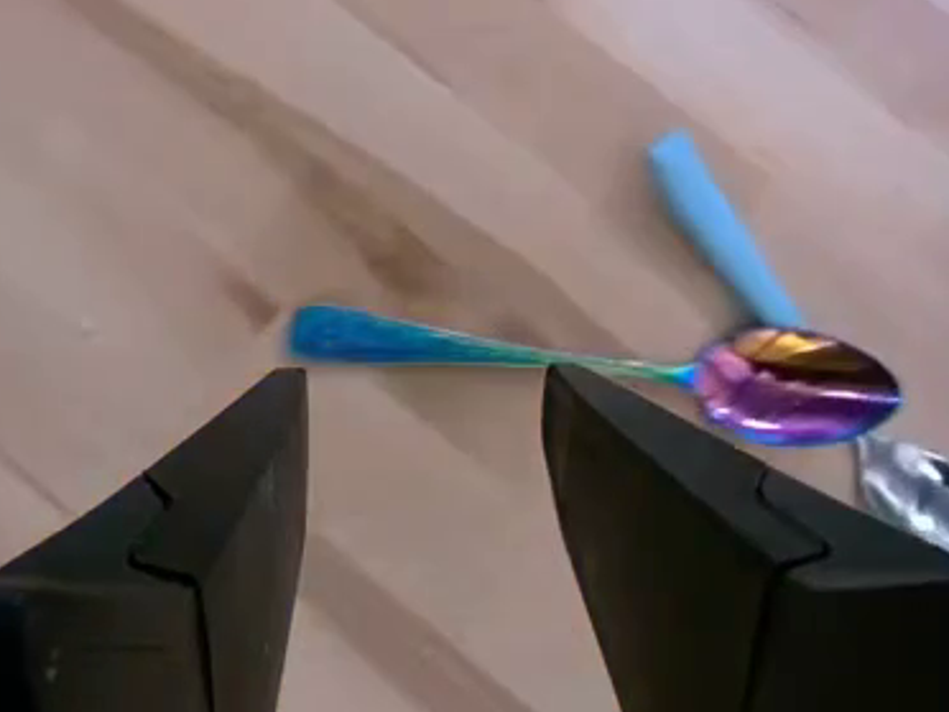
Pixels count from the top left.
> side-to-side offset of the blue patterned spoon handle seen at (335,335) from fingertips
Left by 0.020 m.
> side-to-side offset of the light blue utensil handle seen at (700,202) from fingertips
Right by 0.099 m.
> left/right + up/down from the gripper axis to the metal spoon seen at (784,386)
Right by 0.121 m, down by 0.068 m.
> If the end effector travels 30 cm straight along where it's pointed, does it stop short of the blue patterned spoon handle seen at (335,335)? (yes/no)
No.
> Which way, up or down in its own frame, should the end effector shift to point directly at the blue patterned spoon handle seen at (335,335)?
Down.
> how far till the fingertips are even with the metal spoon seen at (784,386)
0.135 m.
